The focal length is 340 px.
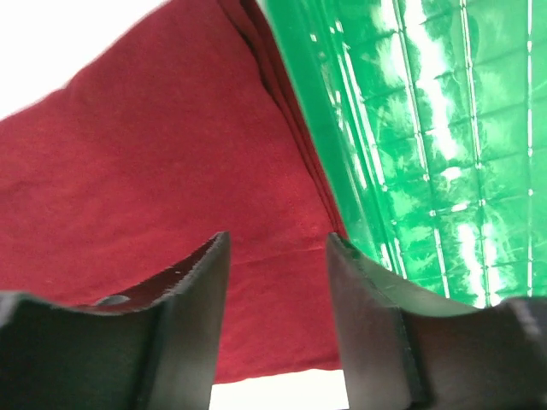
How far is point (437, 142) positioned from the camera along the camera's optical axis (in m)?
0.18

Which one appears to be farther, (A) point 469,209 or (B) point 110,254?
(B) point 110,254

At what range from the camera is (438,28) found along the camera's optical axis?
155 mm

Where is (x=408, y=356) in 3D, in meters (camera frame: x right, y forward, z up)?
(0.025, 0.063, -0.028)

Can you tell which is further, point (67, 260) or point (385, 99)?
point (67, 260)

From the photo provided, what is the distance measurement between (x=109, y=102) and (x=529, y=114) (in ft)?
0.79

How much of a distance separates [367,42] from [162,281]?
0.14 meters

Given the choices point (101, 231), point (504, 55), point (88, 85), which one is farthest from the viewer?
point (101, 231)

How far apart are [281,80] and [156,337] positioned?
0.524 feet

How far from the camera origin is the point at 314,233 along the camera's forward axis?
24.6 centimetres

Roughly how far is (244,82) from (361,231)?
0.11 metres

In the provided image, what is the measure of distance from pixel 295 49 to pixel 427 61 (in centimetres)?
8.1

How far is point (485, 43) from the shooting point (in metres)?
0.16

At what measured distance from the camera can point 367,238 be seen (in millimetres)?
160

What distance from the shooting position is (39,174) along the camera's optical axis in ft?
0.81

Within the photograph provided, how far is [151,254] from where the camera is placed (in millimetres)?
278

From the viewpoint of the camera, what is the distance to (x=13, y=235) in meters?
0.28

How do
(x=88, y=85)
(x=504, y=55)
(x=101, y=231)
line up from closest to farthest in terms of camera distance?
1. (x=504, y=55)
2. (x=88, y=85)
3. (x=101, y=231)

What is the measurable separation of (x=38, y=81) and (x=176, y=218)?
129 mm

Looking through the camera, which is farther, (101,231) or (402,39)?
(101,231)

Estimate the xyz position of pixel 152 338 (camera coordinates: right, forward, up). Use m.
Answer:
(-0.025, 0.068, -0.027)

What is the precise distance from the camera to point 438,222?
210 millimetres

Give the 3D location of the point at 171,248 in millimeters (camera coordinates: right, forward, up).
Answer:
(-84, 271, -33)
